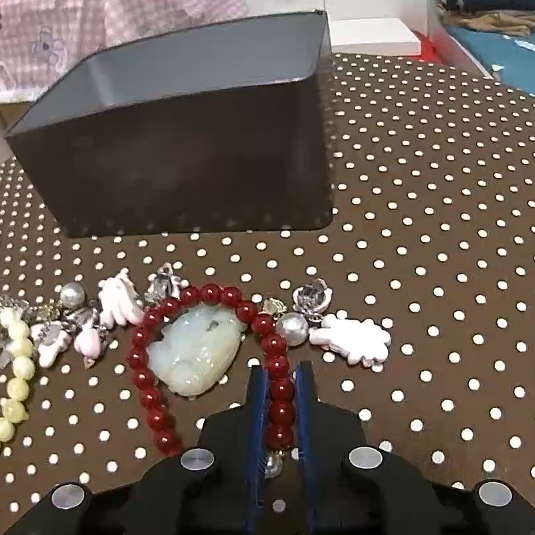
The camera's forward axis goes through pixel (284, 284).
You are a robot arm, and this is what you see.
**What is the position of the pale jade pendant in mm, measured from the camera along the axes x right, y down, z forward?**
(-28, 23, 137)

